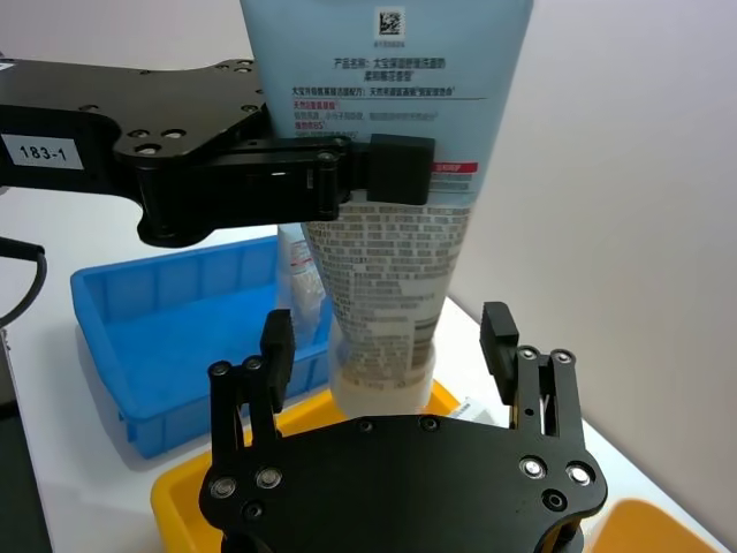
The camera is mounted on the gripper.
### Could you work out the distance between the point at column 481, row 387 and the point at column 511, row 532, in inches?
18.0 in.

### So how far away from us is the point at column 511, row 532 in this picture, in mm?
95 mm.

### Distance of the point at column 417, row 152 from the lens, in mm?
110 mm.

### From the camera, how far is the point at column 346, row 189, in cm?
11.5 cm.

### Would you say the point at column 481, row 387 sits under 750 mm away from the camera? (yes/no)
Yes.

